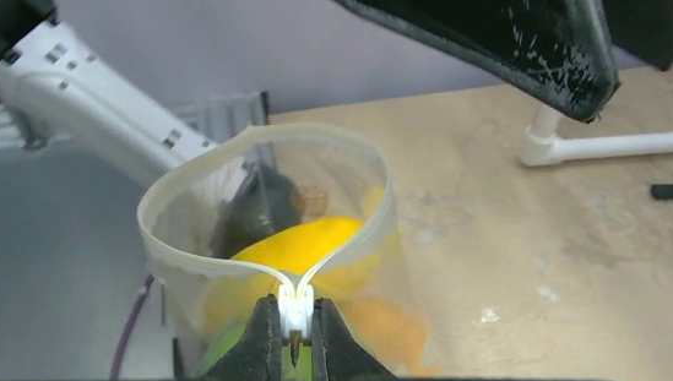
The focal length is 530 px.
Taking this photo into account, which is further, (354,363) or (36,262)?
(36,262)

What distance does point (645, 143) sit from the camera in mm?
663

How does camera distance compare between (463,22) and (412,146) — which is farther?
(412,146)

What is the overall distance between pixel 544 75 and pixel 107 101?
35.1 cm

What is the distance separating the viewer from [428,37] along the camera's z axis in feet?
0.487

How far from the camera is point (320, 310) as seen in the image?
11.5 centimetres

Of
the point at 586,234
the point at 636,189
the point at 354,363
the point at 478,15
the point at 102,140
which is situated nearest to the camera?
the point at 354,363

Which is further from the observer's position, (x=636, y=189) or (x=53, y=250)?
(x=636, y=189)

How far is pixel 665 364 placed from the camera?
50.8 centimetres

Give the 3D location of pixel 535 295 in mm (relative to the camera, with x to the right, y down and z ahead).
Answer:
(202, 108, 552)

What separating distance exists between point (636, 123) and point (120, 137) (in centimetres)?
64.5

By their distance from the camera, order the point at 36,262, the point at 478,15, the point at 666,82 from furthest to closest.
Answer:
the point at 666,82, the point at 36,262, the point at 478,15

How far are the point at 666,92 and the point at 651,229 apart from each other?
0.257m

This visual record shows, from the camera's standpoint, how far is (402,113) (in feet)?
2.376

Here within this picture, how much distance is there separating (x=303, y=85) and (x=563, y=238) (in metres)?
0.379

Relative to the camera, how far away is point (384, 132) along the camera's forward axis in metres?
0.700

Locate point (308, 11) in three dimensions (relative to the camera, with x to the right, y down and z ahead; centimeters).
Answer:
(-3.5, -21.7, 65.1)

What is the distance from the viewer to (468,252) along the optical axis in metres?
0.583

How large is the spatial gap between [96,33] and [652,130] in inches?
28.00

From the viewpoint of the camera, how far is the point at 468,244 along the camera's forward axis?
1.940 ft

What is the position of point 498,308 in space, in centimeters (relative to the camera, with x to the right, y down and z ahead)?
(16.2, 11.9, 54.3)

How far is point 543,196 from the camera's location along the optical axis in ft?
2.088

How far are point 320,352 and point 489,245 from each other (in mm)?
526
